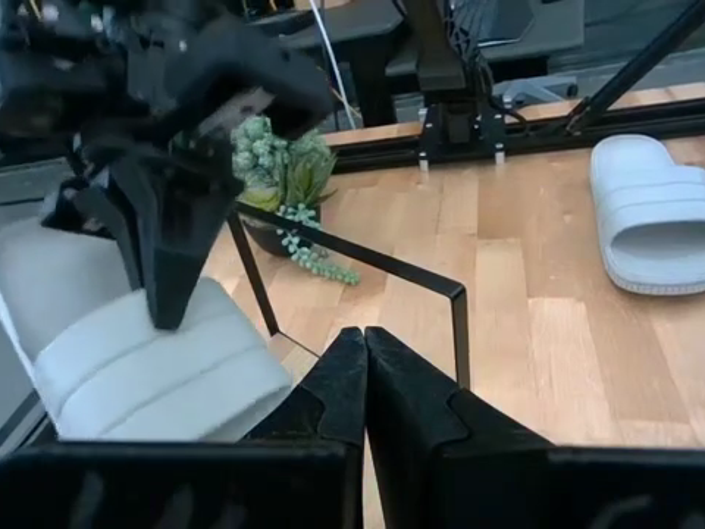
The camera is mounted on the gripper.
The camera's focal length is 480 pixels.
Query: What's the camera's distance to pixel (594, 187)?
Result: 55.8 cm
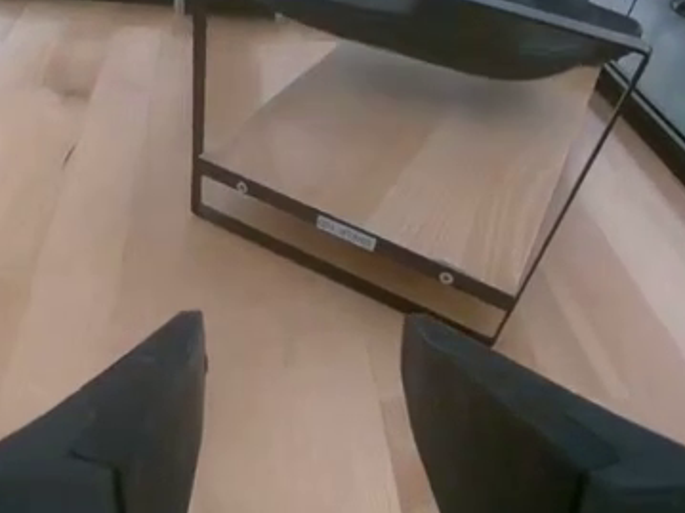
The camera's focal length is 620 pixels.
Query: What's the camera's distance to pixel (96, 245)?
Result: 36.5 cm
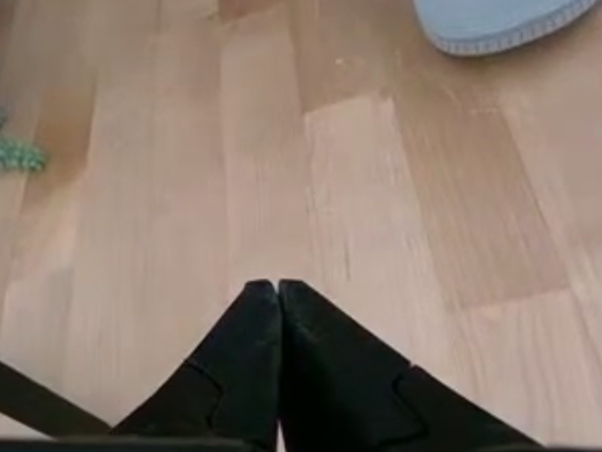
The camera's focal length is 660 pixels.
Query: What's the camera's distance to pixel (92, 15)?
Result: 50.6 cm
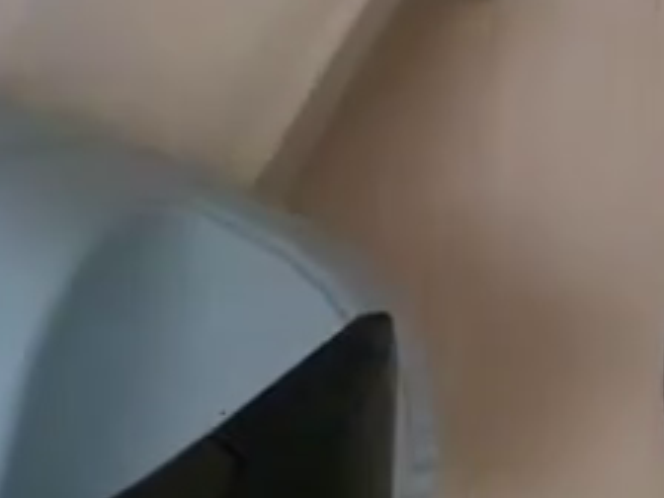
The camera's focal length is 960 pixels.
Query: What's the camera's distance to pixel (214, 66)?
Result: 19.6 cm
